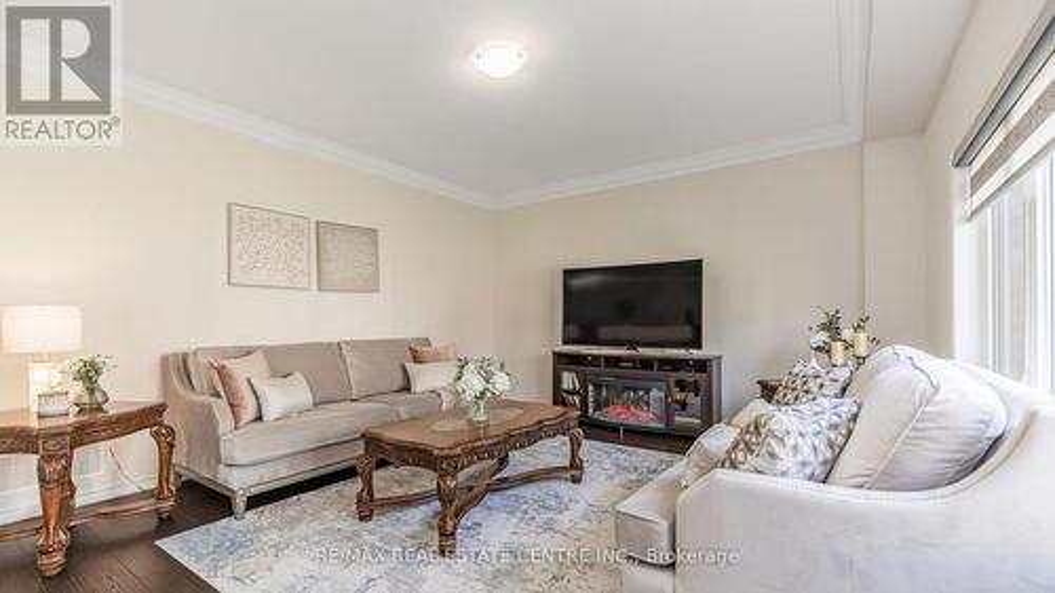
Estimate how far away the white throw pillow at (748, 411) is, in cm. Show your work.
Edges: (730, 425), (766, 400)
Physical size ≈ 24.6 cm
Size in pixels = √((766 − 730)² + (425 − 400)²) = 44 px
Focal length ≈ 490 px
Depth = focal length × physical size / size in pixels = 490 × 24.6 / 44 = 274.0 cm
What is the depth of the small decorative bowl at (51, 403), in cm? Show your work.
Edges: (36, 404), (70, 404)
Physical size ≈ 16.8 cm
Size in pixels = 70 − 36 = 34 px
Depth = focal length × physical size / size in pixels = 490 × 16.8 / 34 = 242.1 cm
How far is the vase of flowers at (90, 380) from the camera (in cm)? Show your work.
Edges: (90, 355), (90, 412)
Physical size ≈ 29.8 cm
Size in pixels = 412 − 355 = 57 px
Depth = focal length × physical size / size in pixels = 490 × 29.8 / 57 = 256.2 cm
